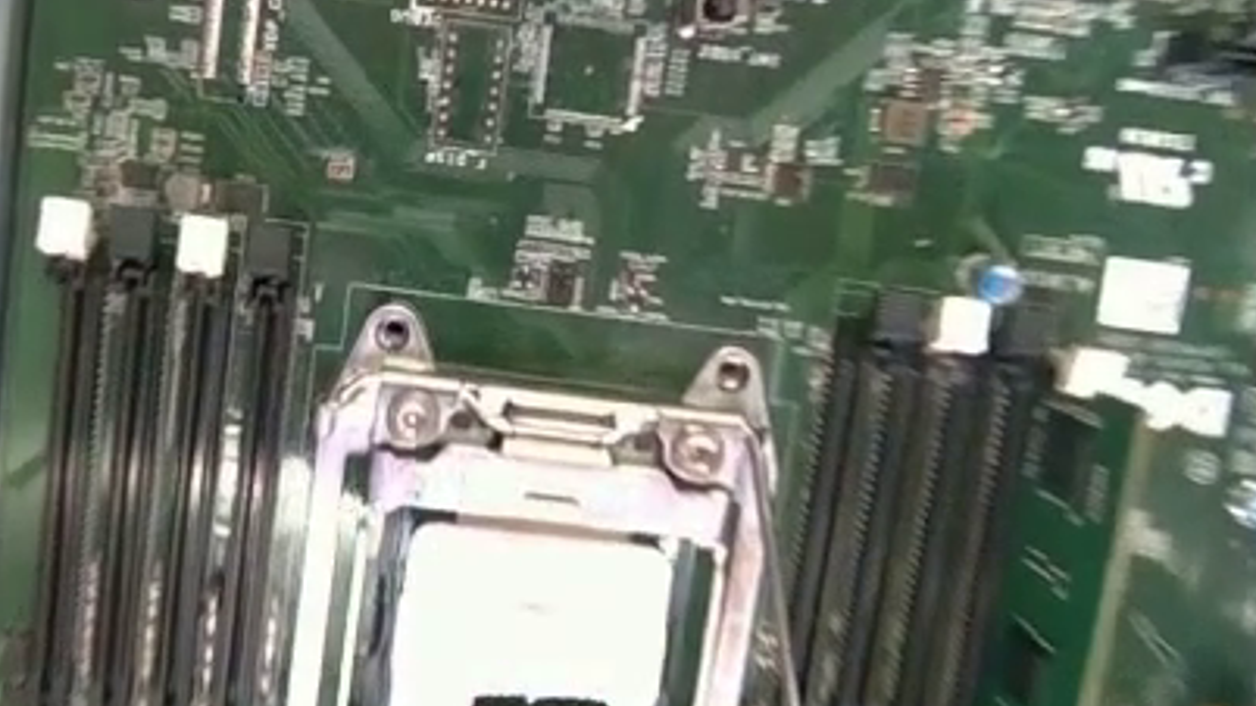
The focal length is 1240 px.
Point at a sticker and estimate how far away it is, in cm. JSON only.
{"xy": [1141, 292], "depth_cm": 20.7}
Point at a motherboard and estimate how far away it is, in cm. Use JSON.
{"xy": [607, 195], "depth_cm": 20.3}
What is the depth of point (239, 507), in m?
0.206
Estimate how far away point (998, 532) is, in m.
0.207
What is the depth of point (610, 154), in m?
0.203
